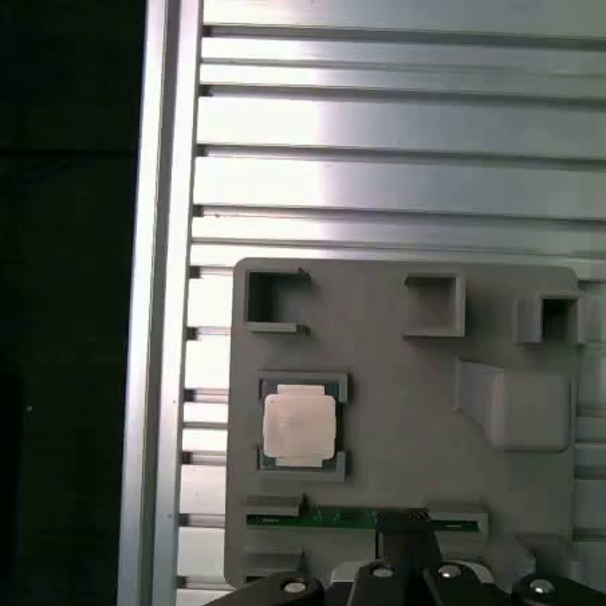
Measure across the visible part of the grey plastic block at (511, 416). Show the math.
Actual span ≈ 3.0 cm
Edges: (506, 451), (518, 371)
Span in pixels = √((518 - 506)² + (451 - 371)²) = 81 px
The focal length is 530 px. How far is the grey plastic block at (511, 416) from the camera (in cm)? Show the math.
Distance from the camera = focal length · actual span / span in pixels = 530 · 3.0 / 81 = 19.6 cm
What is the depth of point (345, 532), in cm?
33.0
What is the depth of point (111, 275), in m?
1.195
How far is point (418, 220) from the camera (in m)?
0.346
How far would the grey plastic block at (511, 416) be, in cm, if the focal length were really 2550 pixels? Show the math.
Distance from the camera = focal length · actual span / span in pixels = 2550 · 3.0 / 81 = 94.4 cm
